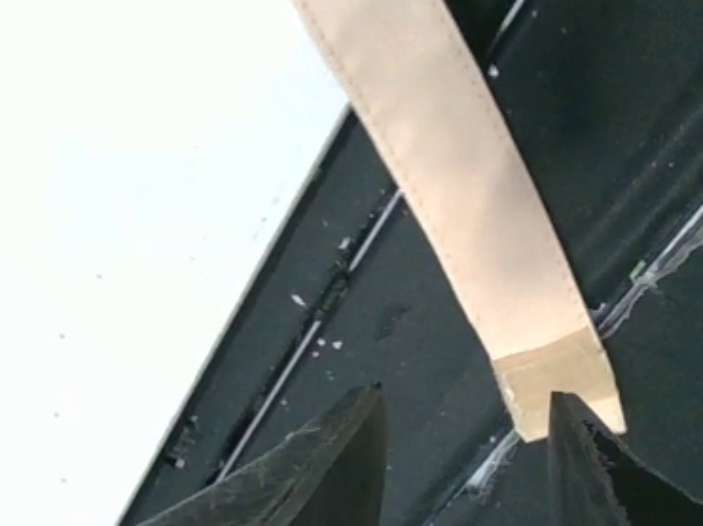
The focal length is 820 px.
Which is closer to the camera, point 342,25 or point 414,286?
point 342,25

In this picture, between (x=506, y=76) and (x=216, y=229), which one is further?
(x=216, y=229)

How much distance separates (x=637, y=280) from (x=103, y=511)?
0.182 m

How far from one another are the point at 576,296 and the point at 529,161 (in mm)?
38

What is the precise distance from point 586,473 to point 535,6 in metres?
0.113

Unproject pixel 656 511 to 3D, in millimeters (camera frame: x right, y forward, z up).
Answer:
(34, 85, -27)

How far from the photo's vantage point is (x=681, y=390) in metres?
0.214

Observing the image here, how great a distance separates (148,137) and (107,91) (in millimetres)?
13

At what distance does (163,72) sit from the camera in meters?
0.198

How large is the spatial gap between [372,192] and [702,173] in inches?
3.12

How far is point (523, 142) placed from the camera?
0.624ft

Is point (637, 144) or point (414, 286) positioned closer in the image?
point (637, 144)

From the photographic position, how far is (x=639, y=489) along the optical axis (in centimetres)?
9.2

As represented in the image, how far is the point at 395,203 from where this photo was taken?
0.204m

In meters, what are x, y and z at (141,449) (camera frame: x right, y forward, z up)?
(-0.061, 0.256, -0.056)

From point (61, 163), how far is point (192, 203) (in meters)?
0.031

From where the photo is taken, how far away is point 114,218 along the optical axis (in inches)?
8.61

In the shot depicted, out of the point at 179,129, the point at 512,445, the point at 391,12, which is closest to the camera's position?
the point at 391,12

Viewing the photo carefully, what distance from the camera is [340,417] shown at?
0.125 metres

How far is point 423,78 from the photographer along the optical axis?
185mm

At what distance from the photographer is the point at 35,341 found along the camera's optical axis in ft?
0.792

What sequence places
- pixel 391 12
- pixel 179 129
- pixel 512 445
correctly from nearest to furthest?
pixel 391 12
pixel 179 129
pixel 512 445

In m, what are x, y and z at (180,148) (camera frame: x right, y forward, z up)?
(-0.039, 0.206, 0.027)
